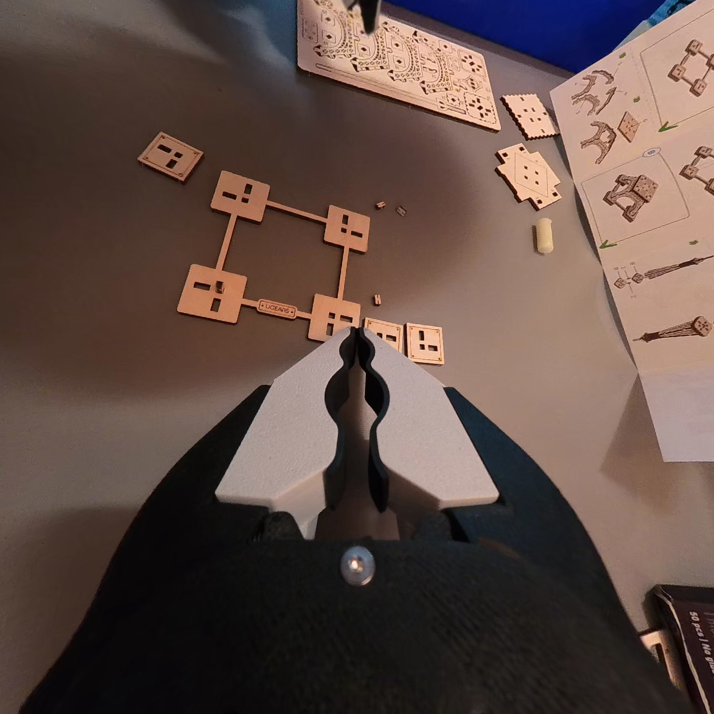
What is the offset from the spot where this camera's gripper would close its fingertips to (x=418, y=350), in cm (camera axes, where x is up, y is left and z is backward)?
(-1.1, -3.4, -1.3)

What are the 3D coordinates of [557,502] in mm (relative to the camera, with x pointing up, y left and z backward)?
(-31, -42, -63)

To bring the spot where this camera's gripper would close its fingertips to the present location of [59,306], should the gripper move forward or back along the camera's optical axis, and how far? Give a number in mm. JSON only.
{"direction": "back", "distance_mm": 30}

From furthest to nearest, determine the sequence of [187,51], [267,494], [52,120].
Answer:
[187,51]
[52,120]
[267,494]

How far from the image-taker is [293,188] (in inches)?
6.84

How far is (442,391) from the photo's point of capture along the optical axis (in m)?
0.093

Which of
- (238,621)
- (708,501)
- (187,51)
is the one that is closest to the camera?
(238,621)

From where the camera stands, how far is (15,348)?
0.377ft

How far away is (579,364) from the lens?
0.666 feet

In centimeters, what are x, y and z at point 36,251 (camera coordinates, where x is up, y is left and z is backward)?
(4.4, 13.5, -12.6)

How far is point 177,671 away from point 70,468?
0.108 meters

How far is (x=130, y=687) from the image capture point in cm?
3.8

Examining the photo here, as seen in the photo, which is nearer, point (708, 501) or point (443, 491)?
point (443, 491)

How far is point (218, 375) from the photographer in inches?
5.28

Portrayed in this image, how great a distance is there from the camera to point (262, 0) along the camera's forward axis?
0.209 meters

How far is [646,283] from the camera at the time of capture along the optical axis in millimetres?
218

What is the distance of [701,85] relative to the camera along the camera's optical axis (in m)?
0.219

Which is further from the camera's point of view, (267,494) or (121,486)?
(121,486)

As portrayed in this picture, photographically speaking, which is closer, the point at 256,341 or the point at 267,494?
the point at 267,494

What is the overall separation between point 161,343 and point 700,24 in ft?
1.377

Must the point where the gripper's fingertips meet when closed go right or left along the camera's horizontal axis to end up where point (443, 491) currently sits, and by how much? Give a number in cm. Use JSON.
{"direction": "right", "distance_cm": 1.9}

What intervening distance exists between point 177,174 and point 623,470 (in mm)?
307

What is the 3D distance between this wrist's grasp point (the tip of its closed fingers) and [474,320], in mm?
81

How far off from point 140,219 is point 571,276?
278 mm

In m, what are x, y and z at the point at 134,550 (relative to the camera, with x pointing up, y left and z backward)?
(-0.035, 0.041, -0.055)

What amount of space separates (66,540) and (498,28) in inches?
18.50

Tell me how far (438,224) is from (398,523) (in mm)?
179
